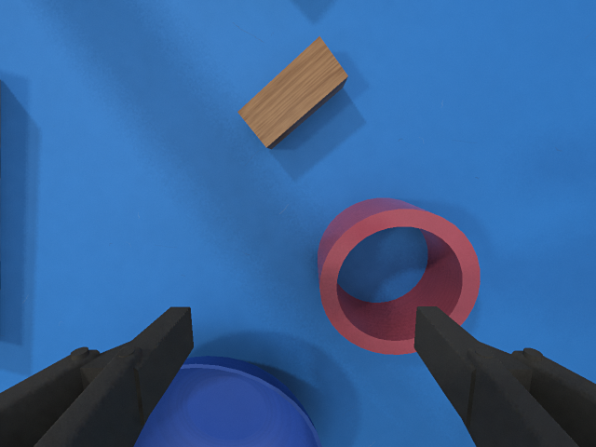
Tell me how far into the scene the bowl at column 227, row 409 sits, measured from the camera. -> Approx. 0.245m
The spot at column 50, row 320 further away than the spot at column 498, row 66? -> Yes
How far does the spot at column 463, row 51 sit from the block at column 294, row 94? -> Approx. 0.117m
I'd like the distance from the camera to the spot at column 463, row 51. -> Approx. 0.177m
Find the depth of the spot at column 334, row 205. -> Approx. 0.203m
Along the viewing direction, how far away is the block at column 294, row 94? -> Approx. 0.163m
Length of the straight line joining the spot at column 498, row 66 and the bowl at column 227, row 409? -> Approx. 0.344m
Please tell me the depth of the spot at column 161, row 223 as seen from the camera. -> Approx. 0.211m
